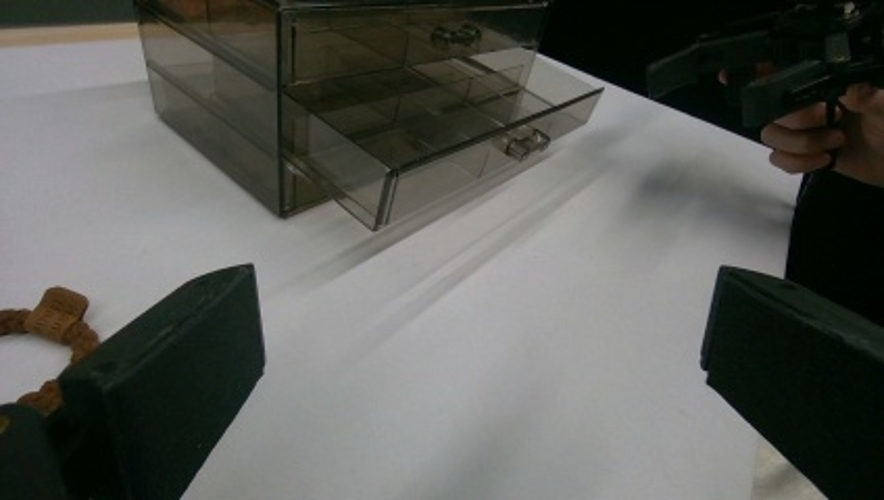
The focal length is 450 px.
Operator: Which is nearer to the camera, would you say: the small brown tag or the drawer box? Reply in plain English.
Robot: From the camera's viewpoint, the closer of the small brown tag and the drawer box is the small brown tag.
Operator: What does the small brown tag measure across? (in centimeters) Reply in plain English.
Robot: To grasp the small brown tag, the gripper must open about 1.4 cm.
